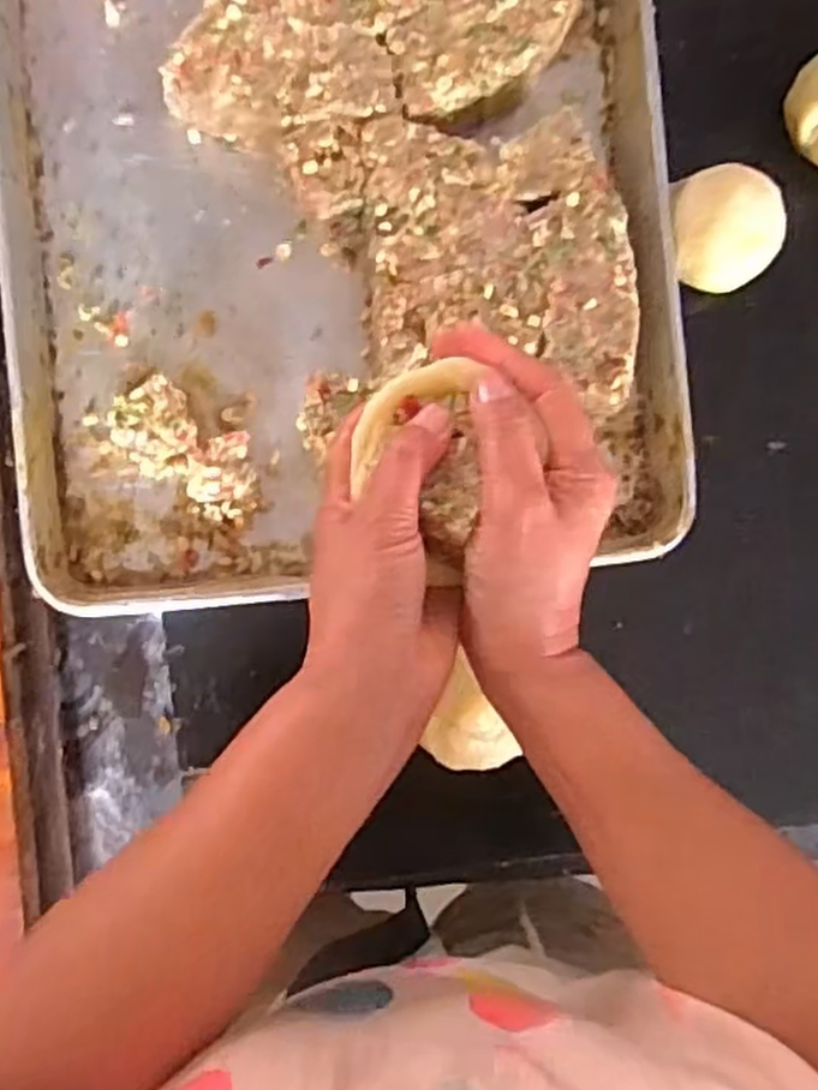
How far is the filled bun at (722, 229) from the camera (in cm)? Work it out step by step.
Edges: (729, 163), (729, 295)
True span ≈ 8.2 cm
Apparent span = 295 - 163 = 132 px
Focal length ≈ 890 px
Depth = focal length * true span / apparent span = 890 * 8.2 / 132 = 55.3 cm
